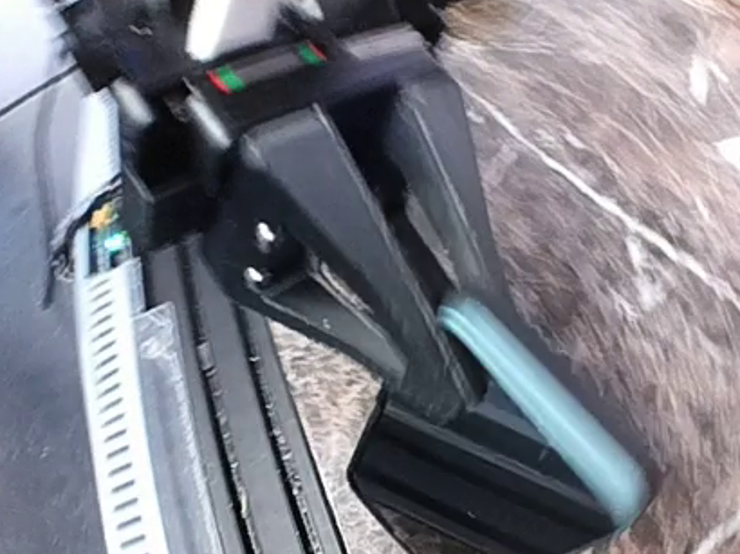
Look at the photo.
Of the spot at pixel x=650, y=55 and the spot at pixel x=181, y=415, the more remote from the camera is the spot at pixel x=650, y=55.
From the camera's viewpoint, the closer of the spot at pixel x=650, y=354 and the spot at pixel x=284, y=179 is the spot at pixel x=284, y=179.
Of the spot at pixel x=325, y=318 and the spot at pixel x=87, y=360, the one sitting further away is the spot at pixel x=87, y=360.
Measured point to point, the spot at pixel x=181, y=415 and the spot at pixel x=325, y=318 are 7.8 inches apart.
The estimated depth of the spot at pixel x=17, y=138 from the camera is 22.5 inches.
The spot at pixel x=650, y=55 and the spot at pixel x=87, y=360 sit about 17.8 inches from each other.
